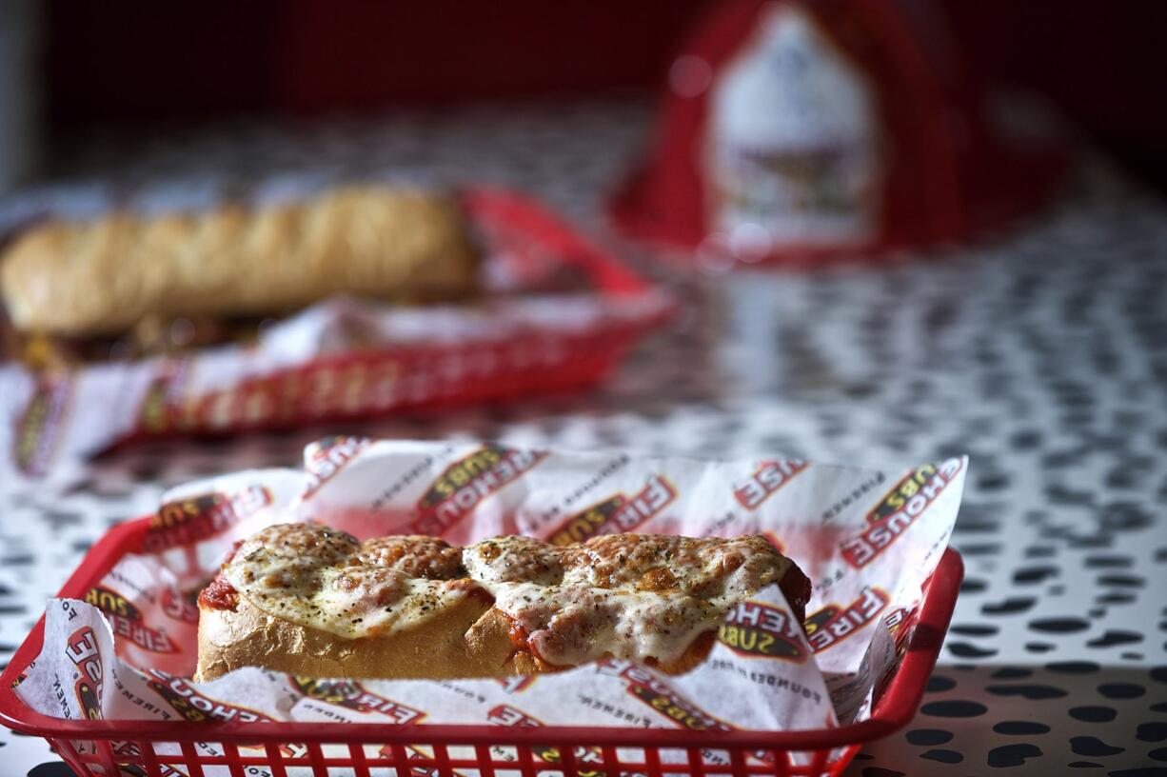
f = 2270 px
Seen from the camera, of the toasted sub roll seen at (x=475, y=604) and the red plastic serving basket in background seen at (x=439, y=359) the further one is the red plastic serving basket in background.
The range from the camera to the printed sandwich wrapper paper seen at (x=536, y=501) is 719 millimeters.
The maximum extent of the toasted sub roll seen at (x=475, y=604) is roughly 171 millimeters.
